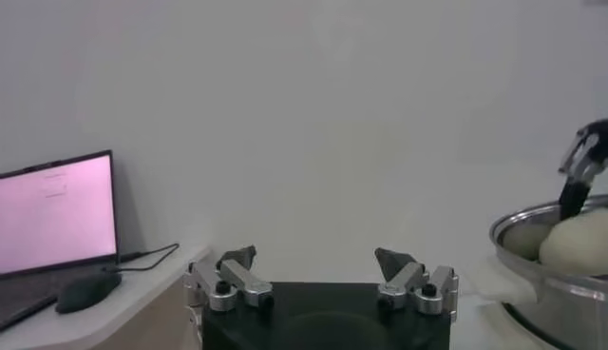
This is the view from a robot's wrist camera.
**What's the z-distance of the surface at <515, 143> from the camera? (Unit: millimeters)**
600 mm.

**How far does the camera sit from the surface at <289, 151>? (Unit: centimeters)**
66.0 cm.

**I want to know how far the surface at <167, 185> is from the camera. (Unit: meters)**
0.701 m.

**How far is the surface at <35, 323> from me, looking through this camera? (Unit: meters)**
0.429 m.

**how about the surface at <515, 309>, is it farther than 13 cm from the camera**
Yes.

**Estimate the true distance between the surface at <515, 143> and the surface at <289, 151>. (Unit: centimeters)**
44.5 cm.

